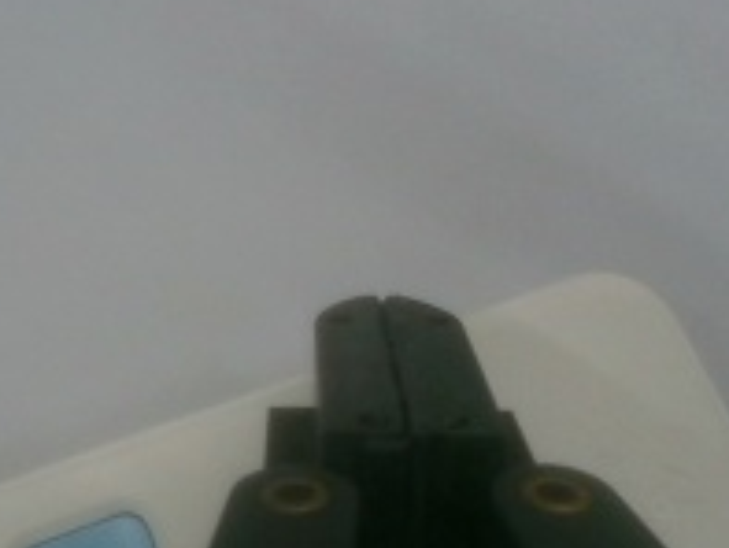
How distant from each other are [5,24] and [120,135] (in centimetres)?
3.9

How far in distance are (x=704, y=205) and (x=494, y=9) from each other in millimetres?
63

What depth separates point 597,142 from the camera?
0.572 feet

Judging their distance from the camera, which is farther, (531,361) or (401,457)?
(531,361)

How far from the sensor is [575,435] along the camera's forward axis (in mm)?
118

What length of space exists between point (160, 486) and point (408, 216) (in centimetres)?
7.8

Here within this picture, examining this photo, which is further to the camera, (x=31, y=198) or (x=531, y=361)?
(x=31, y=198)

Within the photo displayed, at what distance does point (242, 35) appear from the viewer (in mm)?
177

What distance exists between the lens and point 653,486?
4.57 inches

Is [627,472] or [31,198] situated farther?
[31,198]

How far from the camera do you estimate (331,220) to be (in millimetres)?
162

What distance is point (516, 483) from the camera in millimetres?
74

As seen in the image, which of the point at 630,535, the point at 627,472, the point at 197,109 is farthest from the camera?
the point at 197,109

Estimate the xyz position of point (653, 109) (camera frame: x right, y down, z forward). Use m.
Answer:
(0.062, -0.035, 0.179)

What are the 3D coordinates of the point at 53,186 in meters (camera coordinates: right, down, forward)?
(-0.063, -0.018, 0.159)

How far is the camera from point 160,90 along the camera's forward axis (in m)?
0.170

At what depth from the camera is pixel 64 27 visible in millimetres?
174

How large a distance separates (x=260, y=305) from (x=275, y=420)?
2.22 inches

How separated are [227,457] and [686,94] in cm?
13.0

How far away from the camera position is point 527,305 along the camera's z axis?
12.6 cm

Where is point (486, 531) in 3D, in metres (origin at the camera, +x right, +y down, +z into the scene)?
(0.011, 0.024, 0.074)

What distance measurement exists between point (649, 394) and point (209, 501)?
2.61 inches

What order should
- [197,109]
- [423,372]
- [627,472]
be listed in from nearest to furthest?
[423,372] → [627,472] → [197,109]
